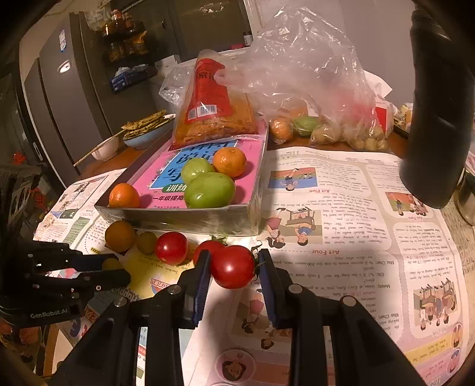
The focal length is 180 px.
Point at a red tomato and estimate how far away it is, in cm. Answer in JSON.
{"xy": [232, 266], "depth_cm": 10.6}
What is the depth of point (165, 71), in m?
1.04
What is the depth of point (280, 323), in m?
0.07
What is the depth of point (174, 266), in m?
0.16
